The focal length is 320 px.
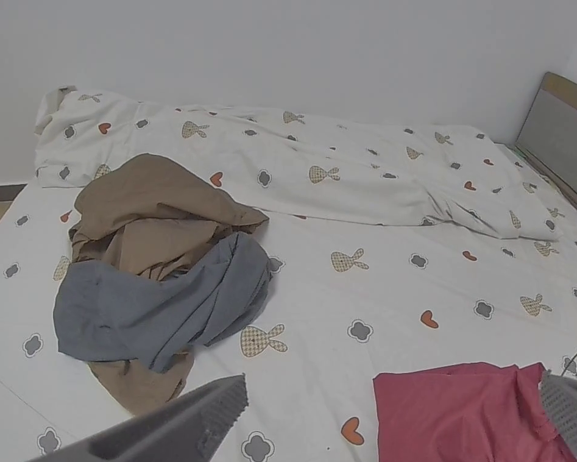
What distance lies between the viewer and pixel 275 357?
1.739 ft

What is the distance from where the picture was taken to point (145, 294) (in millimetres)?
470

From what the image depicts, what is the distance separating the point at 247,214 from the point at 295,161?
0.757 ft

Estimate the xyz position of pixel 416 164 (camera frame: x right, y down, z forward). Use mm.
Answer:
(404, -219, 950)

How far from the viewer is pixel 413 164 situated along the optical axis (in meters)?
0.950

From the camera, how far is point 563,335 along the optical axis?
1.680 ft

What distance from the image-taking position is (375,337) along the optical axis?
0.554 metres

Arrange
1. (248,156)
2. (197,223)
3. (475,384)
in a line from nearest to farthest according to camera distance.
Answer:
(475,384)
(197,223)
(248,156)

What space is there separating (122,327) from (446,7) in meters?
1.326

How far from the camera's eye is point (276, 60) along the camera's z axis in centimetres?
104.0

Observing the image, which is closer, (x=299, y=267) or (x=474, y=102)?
(x=299, y=267)

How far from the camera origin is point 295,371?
510mm

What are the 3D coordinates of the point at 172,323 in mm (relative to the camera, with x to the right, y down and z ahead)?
(-182, 138, 484)

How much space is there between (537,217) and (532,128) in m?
0.729

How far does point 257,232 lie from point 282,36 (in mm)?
691

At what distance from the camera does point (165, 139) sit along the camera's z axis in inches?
36.48

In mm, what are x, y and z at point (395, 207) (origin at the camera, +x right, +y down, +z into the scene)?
(279, -62, 800)

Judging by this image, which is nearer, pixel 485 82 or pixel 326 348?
pixel 326 348

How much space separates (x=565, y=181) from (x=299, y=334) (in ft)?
4.176

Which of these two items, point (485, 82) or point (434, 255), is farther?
point (485, 82)

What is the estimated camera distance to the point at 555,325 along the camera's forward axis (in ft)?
1.751

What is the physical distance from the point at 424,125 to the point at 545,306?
0.896 metres

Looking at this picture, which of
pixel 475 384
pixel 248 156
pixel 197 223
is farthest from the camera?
pixel 248 156
